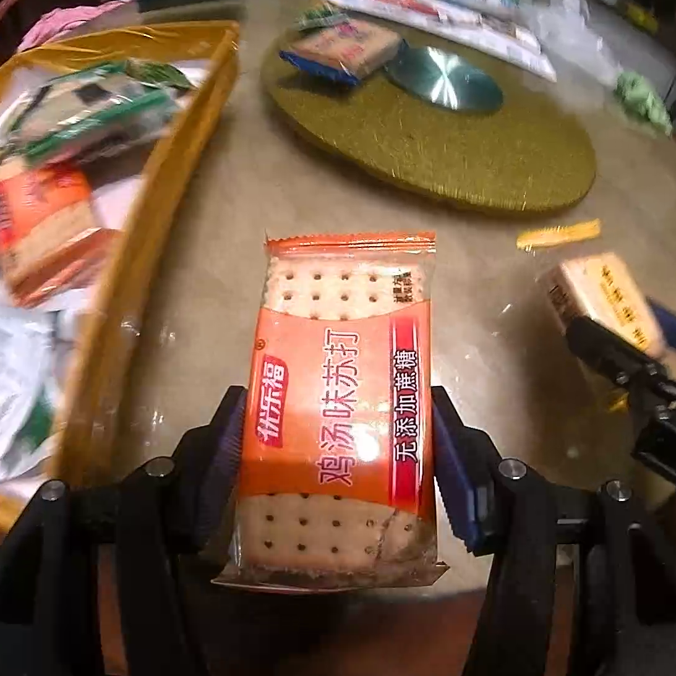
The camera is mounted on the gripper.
Someone ordered these by distance from the lens, farthest first: the orange soda-cracker pack at (x=333, y=325), then the silver hub. Is that wrong or correct? Wrong.
I want a half-size crop that includes the silver hub. Which half do I discard, left or right? Left.
In Hebrew reading order, which of the silver hub or the orange soda-cracker pack at (x=333, y=325) would be read first? The silver hub.
